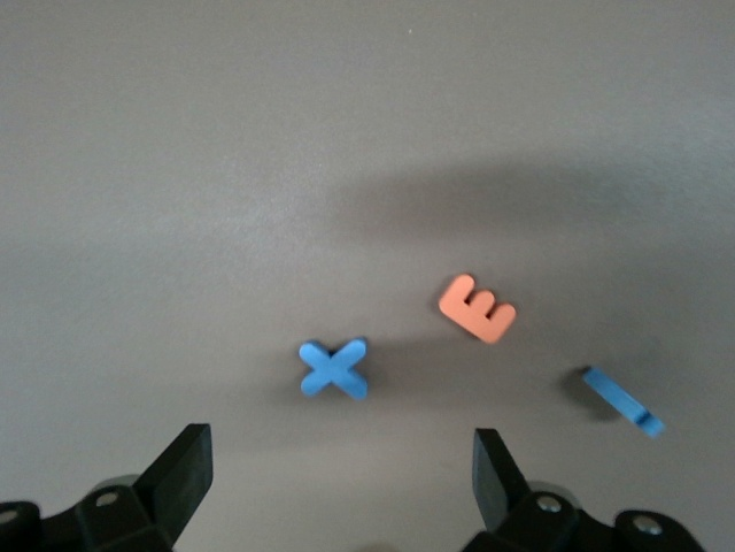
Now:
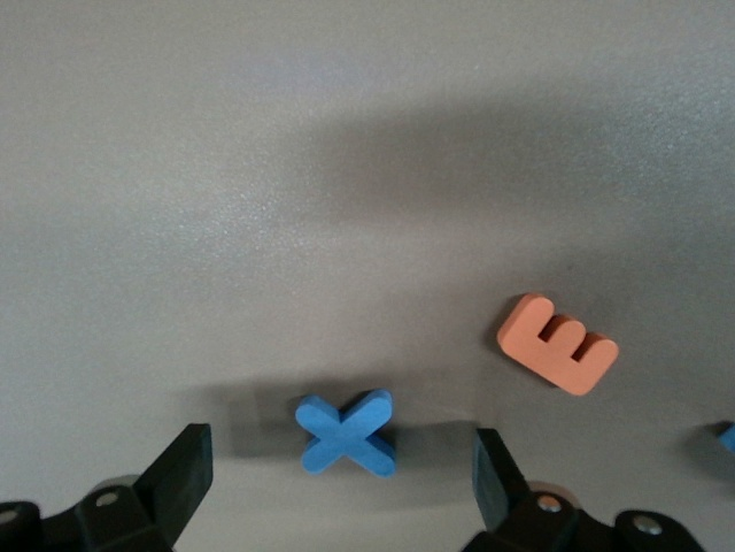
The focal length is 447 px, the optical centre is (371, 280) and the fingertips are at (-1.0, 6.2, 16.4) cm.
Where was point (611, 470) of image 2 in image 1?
[512, 398]
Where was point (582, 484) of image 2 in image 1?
[492, 410]
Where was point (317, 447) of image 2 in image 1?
[312, 376]
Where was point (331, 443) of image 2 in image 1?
[322, 373]
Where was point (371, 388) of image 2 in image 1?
[352, 336]
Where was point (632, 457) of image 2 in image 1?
[526, 389]
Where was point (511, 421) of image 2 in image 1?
[445, 360]
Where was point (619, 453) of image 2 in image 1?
[517, 386]
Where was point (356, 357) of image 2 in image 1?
[342, 316]
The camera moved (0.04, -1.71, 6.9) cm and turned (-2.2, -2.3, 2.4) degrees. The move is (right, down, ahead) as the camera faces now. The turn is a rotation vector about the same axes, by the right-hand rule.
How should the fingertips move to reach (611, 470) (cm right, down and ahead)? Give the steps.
Same point in image 1: (512, 398)
Lens distortion: small
Corrected for the turn = (512, 398) rotated by (2.2, 2.3, -2.4) degrees = (535, 375)
Shift in y = 375 - 470 = -95 px
Pixels from centre = 375 - 280 = 95 px
Depth = (focal length * move down - pixels from centre * move ahead) / shift = (447 * (-1.71) - 95 * 6.9) / (-95) = (-764.37 - 655.5) / (-95) = -1419.87 / (-95) = 14.9 cm
Right of the camera = (x - centre x) * depth / focal length = (611 - 371) * 14.9 / 447 = 8.0 cm
Down from the camera = (y - centre y) * depth / focal length = (470 - 280) * 14.9 / 447 = 6.3 cm
From the fingertips = (right, down, depth) - fingertips = (8.0, 6.3, 14.9) - (-1.0, 6.2, 16.4) = (9.0, 0.1, -1.5) cm
Would the fingertips close on that exact spot? no
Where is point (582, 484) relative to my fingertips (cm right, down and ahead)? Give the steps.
Same point in image 1: (492, 410)
Lens distortion: small
Corrected for the turn = (492, 410) rotated by (2.2, 2.3, -2.4) degrees = (515, 387)
Shift in y = 387 - 484 = -97 px
Pixels from centre = 387 - 280 = 107 px
Depth = (focal length * move down - pixels from centre * move ahead) / shift = (447 * (-1.71) - 107 * 6.9) / (-97) = (-764.37 - 738.3) / (-97) = -1502.67 / (-97) = 15.5 cm
Right of the camera = (x - centre x) * depth / focal length = (582 - 371) * 15.5 / 447 = 7.3 cm
Down from the camera = (y - centre y) * depth / focal length = (484 - 280) * 15.5 / 447 = 7.1 cm
From the fingertips = (right, down, depth) - fingertips = (7.3, 7.1, 15.5) - (-1.0, 6.2, 16.4) = (8.3, 0.9, -0.9) cm
Would the fingertips close on that exact spot? no
